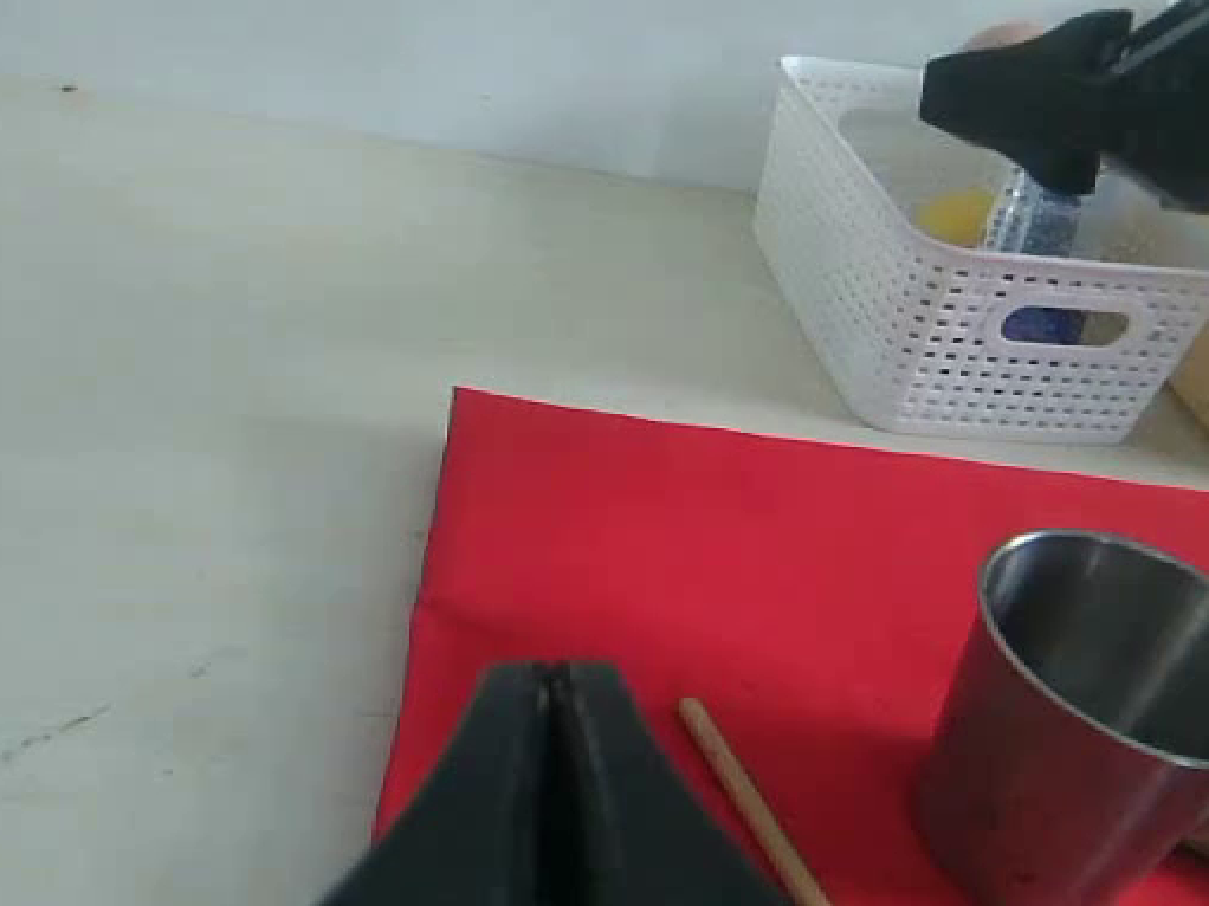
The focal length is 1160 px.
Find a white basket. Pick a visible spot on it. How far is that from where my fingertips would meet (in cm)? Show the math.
Where the fingertips would meet: at (563, 747), depth ≈ 12.0 cm
White basket: at (900, 311), depth ≈ 46.0 cm
Ahead = object depth - fingertip depth = 46.0 - 12.0 = 34.0 cm
Right of the fingertips ≈ 13.7 cm
Down from the fingertips ≈ -8.2 cm
Distance = sqrt(ahead^2 + right^2 + down^2) = sqrt(34.0^2 + 13.7^2 + (-8.2)^2) = 37.6 cm
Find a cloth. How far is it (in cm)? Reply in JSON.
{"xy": [770, 578], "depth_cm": 38.8}
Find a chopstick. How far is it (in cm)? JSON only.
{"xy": [753, 807], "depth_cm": 31.5}
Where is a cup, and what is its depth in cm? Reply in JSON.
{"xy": [1122, 689], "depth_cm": 31.9}
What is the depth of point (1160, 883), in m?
0.320
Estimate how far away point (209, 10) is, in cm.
62.5
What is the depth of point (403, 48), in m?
0.632
